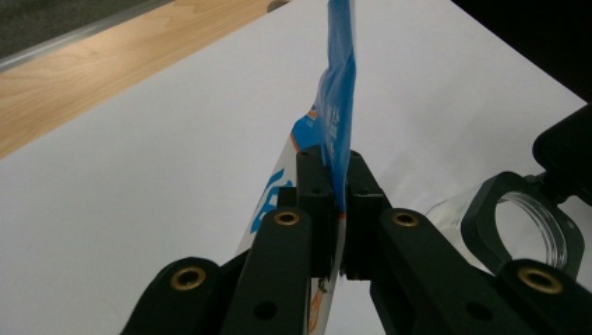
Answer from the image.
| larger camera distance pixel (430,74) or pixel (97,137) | pixel (430,74) |
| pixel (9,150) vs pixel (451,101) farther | pixel (451,101) |
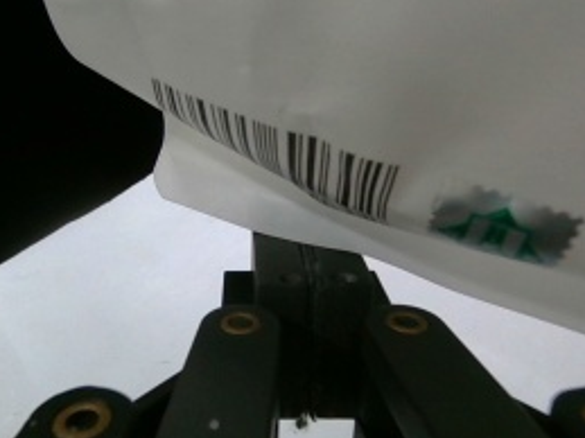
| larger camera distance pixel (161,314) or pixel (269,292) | pixel (161,314) |
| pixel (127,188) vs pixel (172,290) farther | pixel (127,188) |
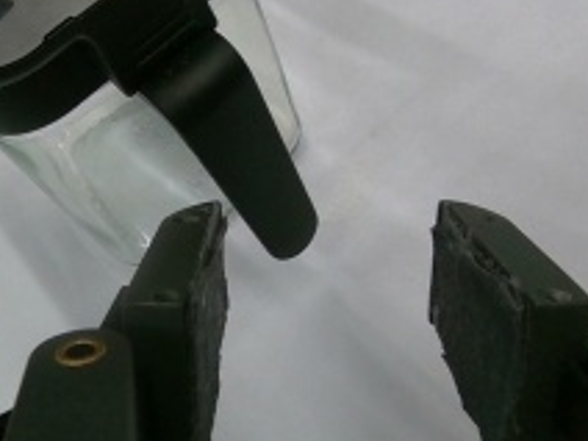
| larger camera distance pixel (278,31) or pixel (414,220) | pixel (278,31) |
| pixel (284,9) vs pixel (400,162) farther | pixel (284,9) |
